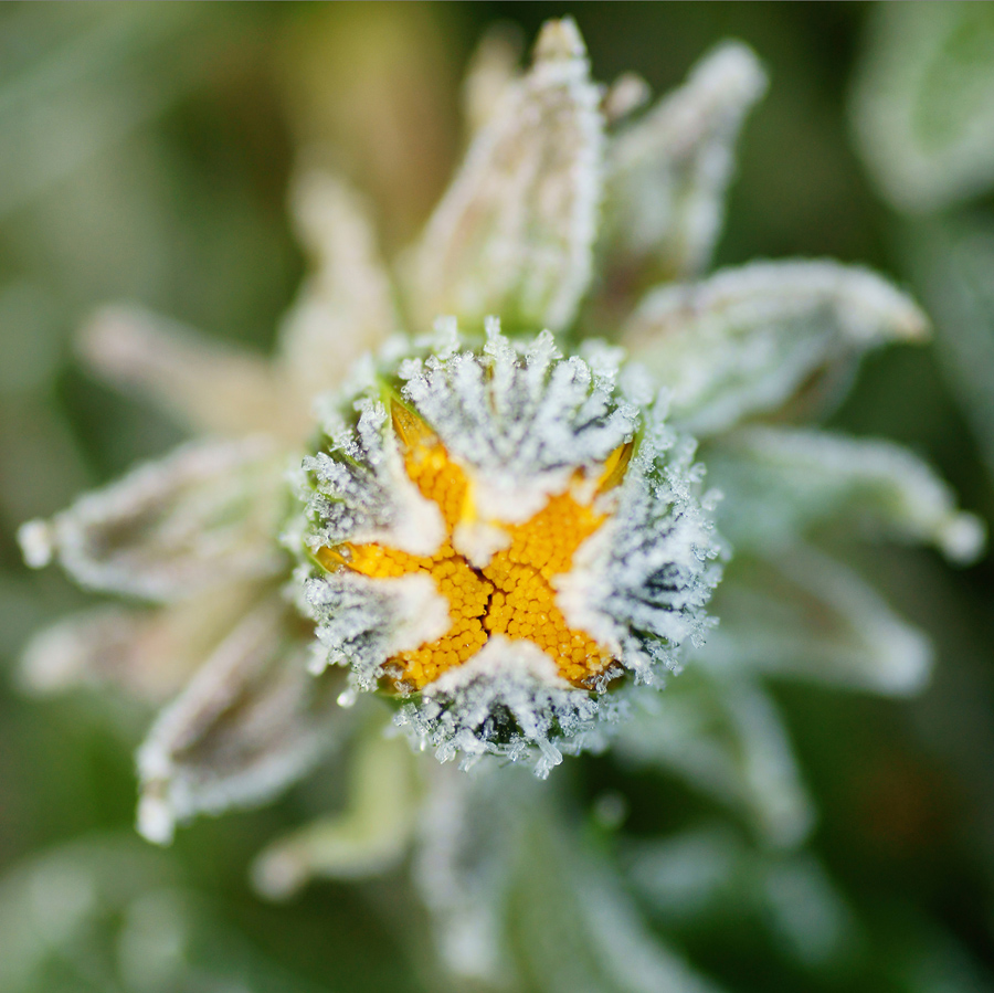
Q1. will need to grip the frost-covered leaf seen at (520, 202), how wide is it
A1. 0.5 cm

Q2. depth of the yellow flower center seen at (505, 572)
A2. 5.1 cm

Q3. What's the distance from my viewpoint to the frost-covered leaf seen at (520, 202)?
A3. 6.3 cm

